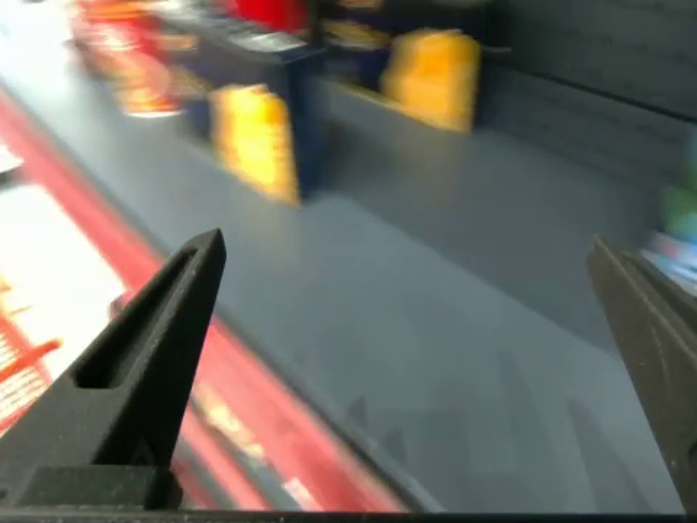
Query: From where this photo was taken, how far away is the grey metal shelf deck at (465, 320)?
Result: The depth of the grey metal shelf deck at (465, 320) is 260 mm.
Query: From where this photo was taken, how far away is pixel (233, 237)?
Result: The depth of pixel (233, 237) is 322 mm.
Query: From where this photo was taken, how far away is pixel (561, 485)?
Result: The depth of pixel (561, 485) is 198 mm.
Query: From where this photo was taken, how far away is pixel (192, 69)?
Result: The depth of pixel (192, 69) is 364 mm.
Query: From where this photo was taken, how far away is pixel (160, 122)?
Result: The depth of pixel (160, 122) is 441 mm.
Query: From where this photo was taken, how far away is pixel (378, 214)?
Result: The depth of pixel (378, 214) is 330 mm.
